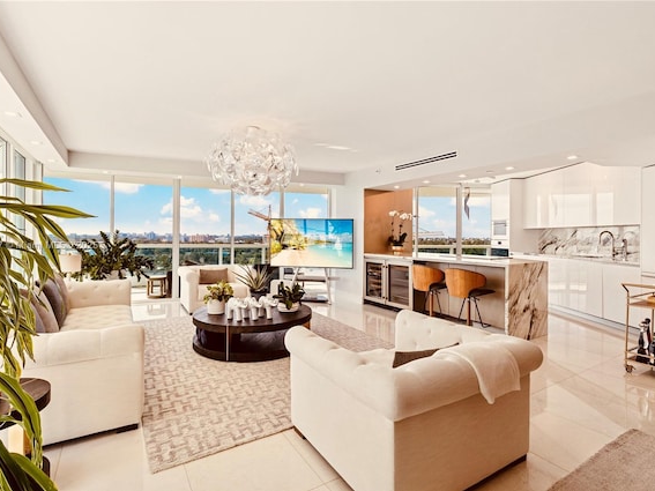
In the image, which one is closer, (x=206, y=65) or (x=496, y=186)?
(x=206, y=65)

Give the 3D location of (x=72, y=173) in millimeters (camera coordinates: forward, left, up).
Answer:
(6526, 4486, 1257)

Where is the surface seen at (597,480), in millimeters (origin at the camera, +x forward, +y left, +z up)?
(1999, -1410, -1225)

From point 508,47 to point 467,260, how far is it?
315 cm

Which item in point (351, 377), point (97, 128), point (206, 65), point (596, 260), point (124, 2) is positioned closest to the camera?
point (351, 377)

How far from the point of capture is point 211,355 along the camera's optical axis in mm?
3805

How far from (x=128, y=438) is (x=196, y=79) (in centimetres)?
266

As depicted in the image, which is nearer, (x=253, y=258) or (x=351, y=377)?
(x=351, y=377)

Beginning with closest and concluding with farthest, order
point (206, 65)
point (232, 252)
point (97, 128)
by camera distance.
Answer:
point (206, 65), point (97, 128), point (232, 252)

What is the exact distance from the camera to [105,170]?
5.93 meters

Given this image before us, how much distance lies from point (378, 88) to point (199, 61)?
146 centimetres

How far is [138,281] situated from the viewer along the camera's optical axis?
6.94 meters

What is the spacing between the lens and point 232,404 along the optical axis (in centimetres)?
281

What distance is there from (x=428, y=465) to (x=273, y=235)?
19.8 feet

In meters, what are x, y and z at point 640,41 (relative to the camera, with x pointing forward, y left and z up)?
(2.46, -2.00, 1.31)

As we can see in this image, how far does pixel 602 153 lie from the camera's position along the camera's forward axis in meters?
3.98

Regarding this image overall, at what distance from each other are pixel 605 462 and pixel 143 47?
150 inches

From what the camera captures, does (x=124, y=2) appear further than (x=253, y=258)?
No

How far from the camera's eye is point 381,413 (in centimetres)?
159

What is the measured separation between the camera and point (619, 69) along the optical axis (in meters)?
2.88

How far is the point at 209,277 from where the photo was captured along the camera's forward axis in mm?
6155

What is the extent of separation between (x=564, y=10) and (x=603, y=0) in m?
0.18

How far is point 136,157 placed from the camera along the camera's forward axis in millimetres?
6052
